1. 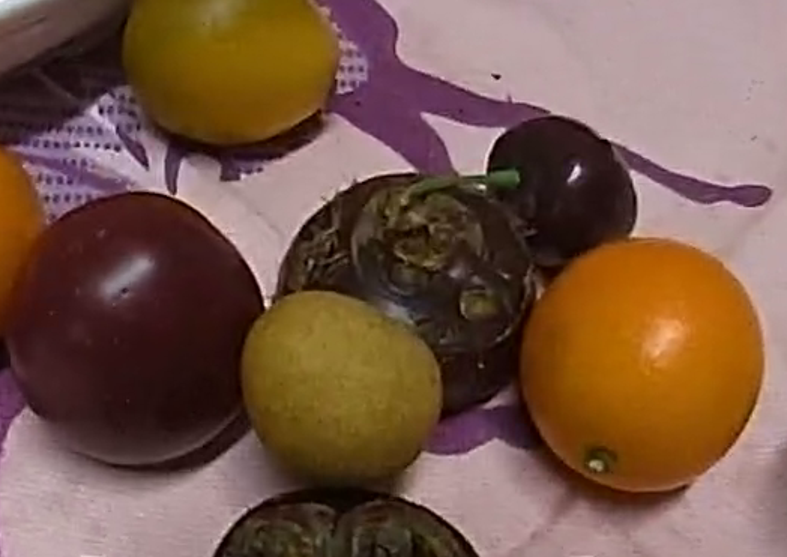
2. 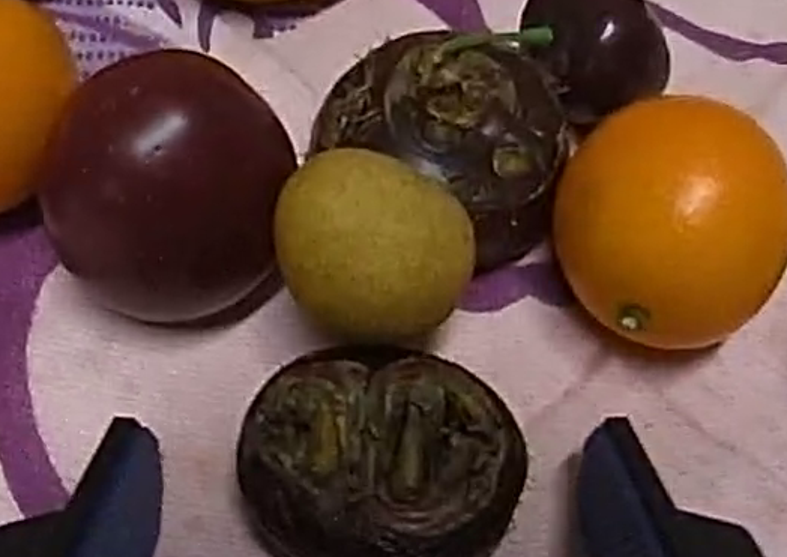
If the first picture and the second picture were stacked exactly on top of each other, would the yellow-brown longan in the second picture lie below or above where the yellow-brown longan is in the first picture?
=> above
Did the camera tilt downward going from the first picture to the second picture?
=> yes
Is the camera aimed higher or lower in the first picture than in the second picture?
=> higher
